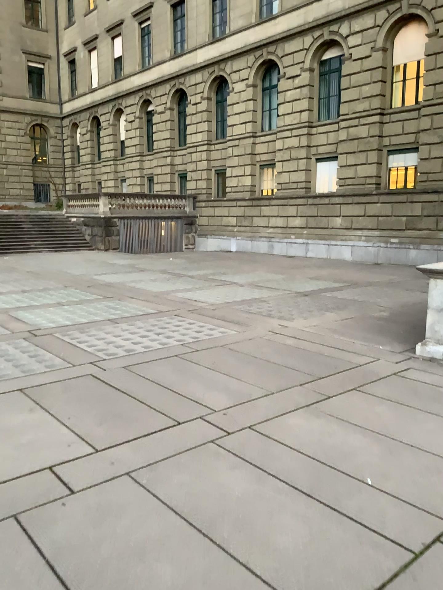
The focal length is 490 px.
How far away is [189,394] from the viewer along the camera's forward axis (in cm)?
475

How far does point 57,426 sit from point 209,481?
149 cm

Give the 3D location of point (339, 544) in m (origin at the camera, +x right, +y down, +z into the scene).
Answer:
(0.63, 1.36, 2.60)

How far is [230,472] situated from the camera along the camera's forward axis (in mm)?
3318

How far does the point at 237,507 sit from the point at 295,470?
0.60 meters

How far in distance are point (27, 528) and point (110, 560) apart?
563 mm

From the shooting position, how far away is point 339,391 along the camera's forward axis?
15.8 feet

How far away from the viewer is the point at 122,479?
3.21 metres

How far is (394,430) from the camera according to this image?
3953 millimetres

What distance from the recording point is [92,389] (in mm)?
4805

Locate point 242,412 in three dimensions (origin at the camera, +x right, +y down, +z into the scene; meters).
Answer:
(0.19, 1.10, 4.32)

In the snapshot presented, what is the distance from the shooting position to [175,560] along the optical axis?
245cm

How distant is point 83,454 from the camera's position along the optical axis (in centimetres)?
355

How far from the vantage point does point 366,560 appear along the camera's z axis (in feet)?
8.12

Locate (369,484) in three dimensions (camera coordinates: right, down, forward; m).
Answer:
(0.96, 1.27, 3.18)
